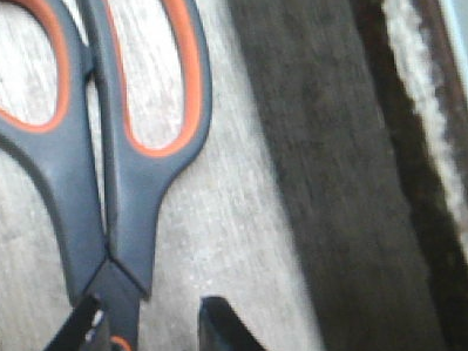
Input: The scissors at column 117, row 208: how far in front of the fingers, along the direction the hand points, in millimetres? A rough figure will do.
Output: 46 millimeters ahead.
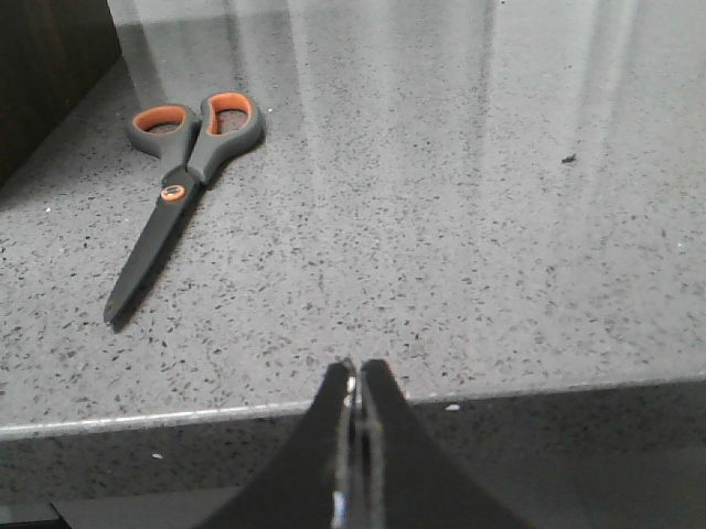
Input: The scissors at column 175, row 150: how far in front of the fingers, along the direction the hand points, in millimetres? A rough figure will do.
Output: 185 millimeters ahead.
